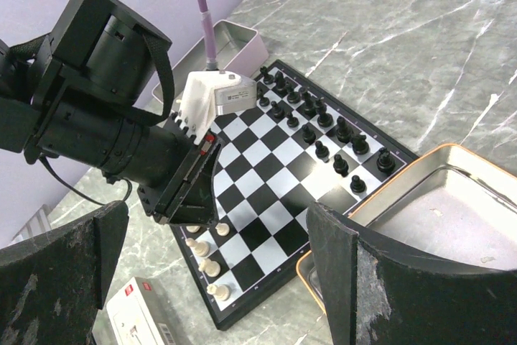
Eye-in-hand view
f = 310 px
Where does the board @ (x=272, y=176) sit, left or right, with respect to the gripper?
Right.
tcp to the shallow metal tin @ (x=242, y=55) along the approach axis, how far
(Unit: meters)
Approximately 0.378 meters.
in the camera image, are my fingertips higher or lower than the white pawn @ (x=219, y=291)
Higher.
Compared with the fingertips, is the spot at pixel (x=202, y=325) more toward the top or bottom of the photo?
Bottom.
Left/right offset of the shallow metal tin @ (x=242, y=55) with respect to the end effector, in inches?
1.0 inches right.
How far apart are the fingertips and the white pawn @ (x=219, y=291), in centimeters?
Approximately 22.6 centimeters.
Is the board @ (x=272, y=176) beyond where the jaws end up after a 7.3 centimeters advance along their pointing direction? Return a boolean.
True
